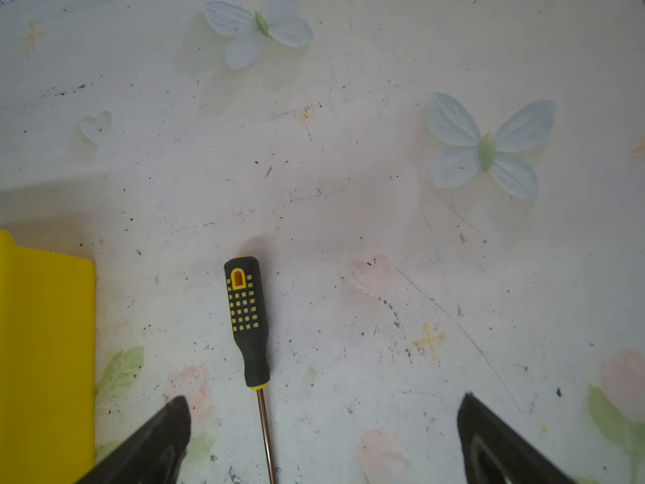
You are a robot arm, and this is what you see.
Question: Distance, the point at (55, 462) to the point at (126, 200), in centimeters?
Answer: 19.2 centimeters

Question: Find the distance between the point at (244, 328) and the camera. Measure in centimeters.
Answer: 19.8 centimeters

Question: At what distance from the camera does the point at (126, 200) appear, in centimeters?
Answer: 25.2 centimeters

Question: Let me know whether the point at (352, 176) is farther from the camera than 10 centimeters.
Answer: yes

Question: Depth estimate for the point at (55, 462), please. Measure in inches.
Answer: 7.5 inches

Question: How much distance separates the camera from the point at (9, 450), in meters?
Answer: 0.171 meters

